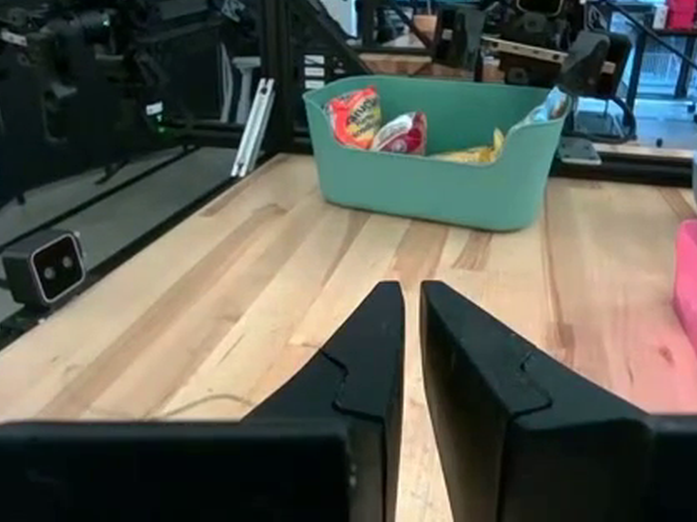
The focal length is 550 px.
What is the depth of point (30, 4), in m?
0.688
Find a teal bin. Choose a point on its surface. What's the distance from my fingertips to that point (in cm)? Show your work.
Where the fingertips would meet: at (424, 311), depth ~ 10.9 cm
Teal bin: at (486, 195), depth ~ 54.0 cm
Forward = object depth - fingertip depth = 54.0 - 10.9 = 43.1 cm
Right of the fingertips ~ 10.3 cm
Down from the fingertips ~ -4.1 cm
Total distance = sqrt(forward**2 + right**2 + down**2) = sqrt(43.1**2 + 10.3**2 + (-4.1)**2) = 44.5 cm
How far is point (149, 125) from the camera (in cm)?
85.3
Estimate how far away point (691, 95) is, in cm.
445.0
